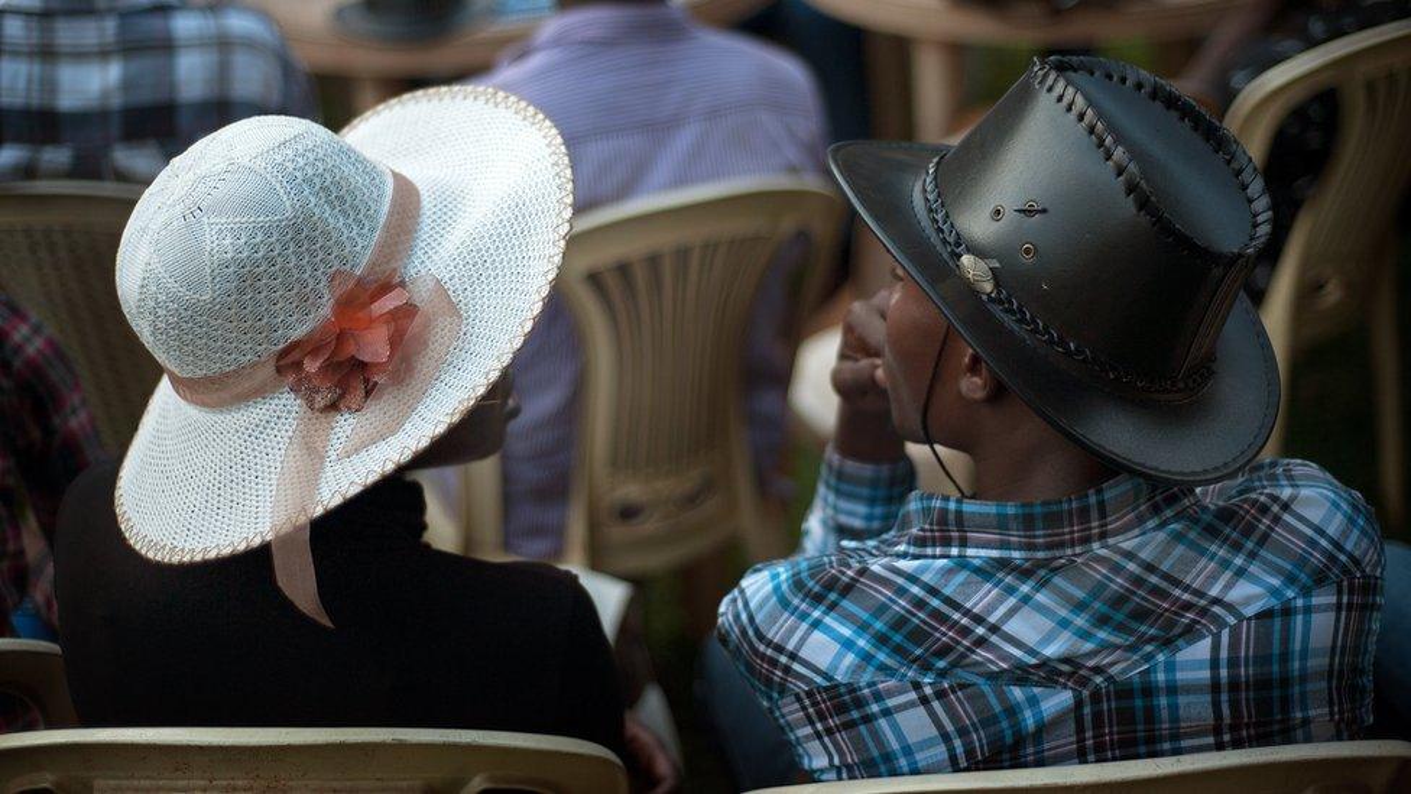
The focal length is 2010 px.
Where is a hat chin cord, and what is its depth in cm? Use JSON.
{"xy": [928, 412], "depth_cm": 139.2}
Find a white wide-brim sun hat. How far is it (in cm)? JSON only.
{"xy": [272, 291], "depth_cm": 132.6}
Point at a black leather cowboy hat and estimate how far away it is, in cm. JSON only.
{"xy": [1095, 261], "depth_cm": 127.1}
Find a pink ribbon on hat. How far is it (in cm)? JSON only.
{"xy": [344, 379], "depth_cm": 137.5}
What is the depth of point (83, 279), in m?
1.818
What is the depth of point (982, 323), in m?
1.309
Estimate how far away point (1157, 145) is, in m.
1.296
